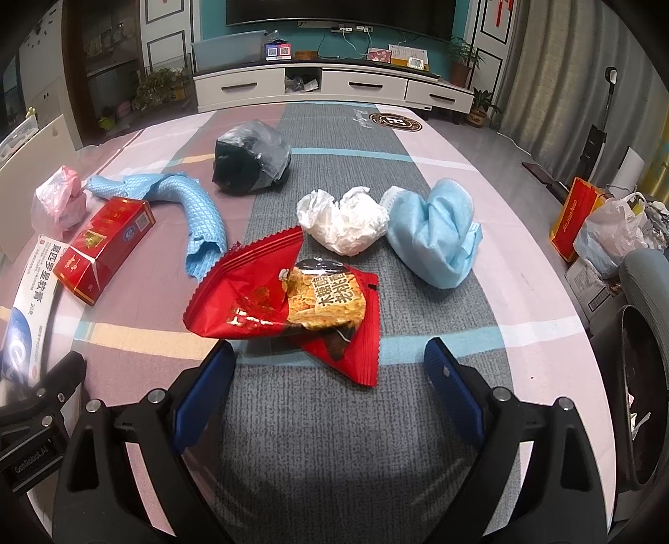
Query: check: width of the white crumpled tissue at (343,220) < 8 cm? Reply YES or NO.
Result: YES.
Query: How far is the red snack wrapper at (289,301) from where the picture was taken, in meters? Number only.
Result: 0.106
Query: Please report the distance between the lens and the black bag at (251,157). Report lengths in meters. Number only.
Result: 0.173
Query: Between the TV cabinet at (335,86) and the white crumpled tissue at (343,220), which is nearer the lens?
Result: white crumpled tissue
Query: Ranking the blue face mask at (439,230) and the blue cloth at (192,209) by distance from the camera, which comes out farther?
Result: blue cloth
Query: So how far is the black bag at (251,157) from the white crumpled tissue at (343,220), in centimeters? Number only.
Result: 9.2
